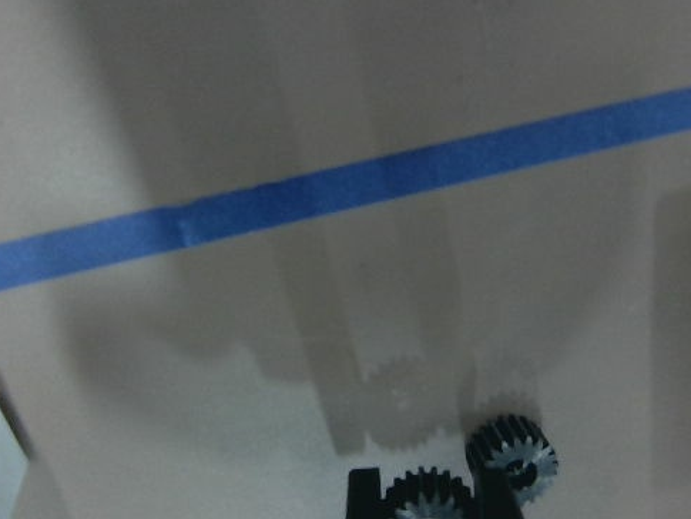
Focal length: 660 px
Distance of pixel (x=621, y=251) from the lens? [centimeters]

Around 15.8 centimeters.

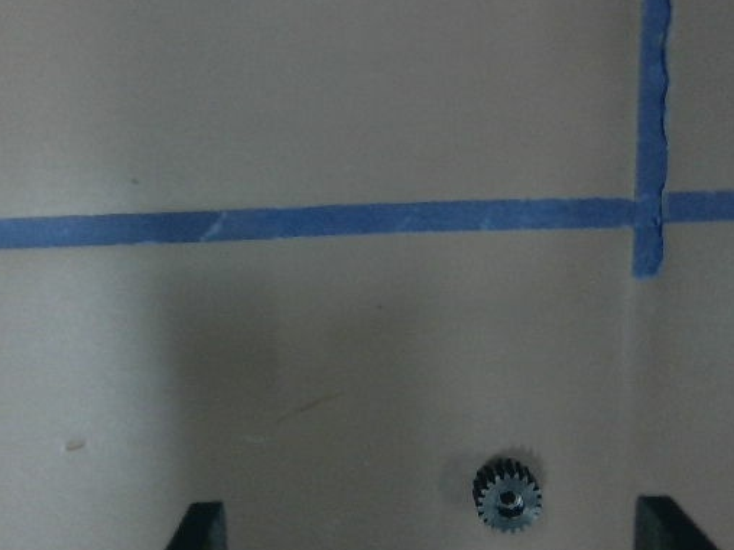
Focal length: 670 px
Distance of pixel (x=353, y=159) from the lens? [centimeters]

Around 21.1 centimeters.

